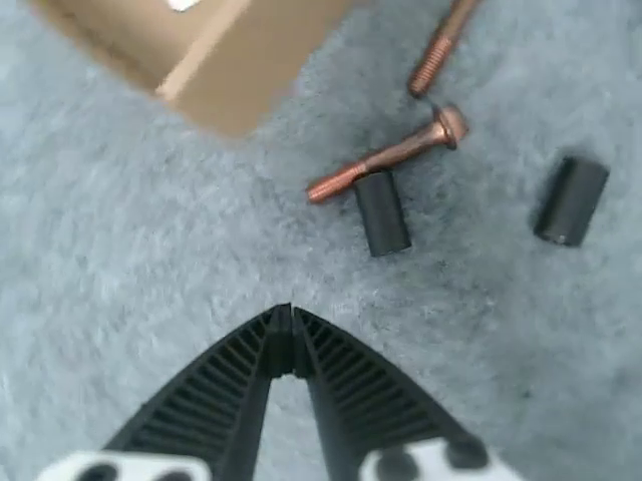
* **the bolt at (386, 161) z distance from camera:** 16.9 centimetres
* **estimated depth of point (461, 435):** 8.0 centimetres
* **point (157, 234) range from camera:** 19.9 centimetres
* **viewer distance to point (31, 264):** 21.5 centimetres
